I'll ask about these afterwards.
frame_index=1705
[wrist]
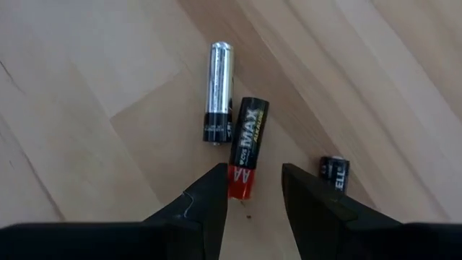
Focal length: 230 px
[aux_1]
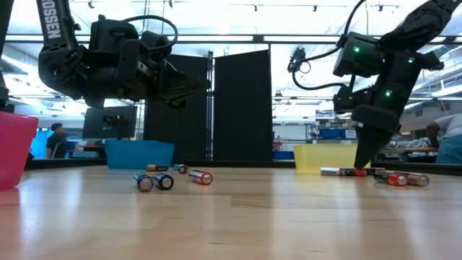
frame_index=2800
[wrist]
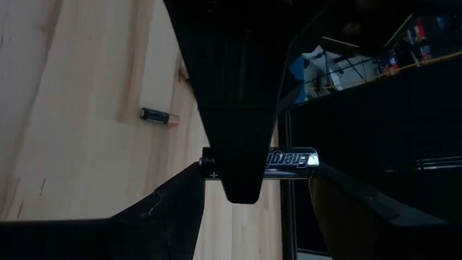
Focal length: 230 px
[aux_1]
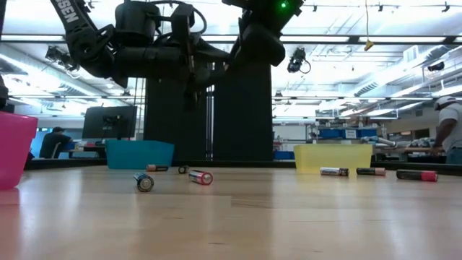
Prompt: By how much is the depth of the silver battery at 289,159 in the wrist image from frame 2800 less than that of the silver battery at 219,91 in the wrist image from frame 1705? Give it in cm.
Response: 2.1

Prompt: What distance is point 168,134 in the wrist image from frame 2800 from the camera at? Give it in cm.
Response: 30.1

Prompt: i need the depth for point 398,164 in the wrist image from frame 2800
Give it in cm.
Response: 129.0

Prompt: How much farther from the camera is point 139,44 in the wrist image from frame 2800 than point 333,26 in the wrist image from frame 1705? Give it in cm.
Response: 16.5

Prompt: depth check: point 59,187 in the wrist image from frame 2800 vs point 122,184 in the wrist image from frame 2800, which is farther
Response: point 122,184 in the wrist image from frame 2800

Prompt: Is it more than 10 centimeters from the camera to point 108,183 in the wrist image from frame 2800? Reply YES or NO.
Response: YES.

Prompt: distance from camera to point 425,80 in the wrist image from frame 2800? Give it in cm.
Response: 124.1

